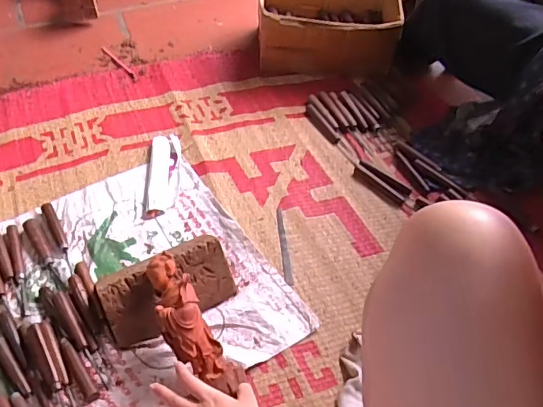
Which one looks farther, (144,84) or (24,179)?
(144,84)

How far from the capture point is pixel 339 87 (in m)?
1.160

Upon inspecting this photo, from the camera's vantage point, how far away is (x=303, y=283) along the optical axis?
839 millimetres

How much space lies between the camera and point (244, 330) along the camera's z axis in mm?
773

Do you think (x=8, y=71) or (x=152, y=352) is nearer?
(x=152, y=352)

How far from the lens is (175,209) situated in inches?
35.27

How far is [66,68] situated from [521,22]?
3.283 feet

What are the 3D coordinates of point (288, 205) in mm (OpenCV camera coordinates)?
(32, 3, 941)

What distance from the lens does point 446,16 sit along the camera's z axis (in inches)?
39.22

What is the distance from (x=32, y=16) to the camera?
132.2cm

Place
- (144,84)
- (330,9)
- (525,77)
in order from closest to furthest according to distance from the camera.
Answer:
1. (525,77)
2. (144,84)
3. (330,9)

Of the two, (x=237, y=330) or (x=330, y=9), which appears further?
(x=330, y=9)

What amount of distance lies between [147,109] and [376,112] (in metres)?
0.518

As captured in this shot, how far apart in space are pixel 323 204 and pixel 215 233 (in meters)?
0.220

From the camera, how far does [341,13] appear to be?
1.260 m

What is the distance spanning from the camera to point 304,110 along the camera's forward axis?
110.3cm

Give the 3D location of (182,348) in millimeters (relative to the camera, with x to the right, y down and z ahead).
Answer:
(-123, 199, 663)

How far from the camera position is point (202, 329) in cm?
67.7

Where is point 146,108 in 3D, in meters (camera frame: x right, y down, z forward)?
(-0.287, -0.218, 1.089)

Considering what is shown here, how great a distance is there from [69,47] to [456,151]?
0.973 metres

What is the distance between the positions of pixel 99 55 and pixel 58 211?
1.651 feet

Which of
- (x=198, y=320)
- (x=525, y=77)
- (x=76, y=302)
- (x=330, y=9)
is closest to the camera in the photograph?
(x=198, y=320)

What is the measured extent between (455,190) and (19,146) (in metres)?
0.895
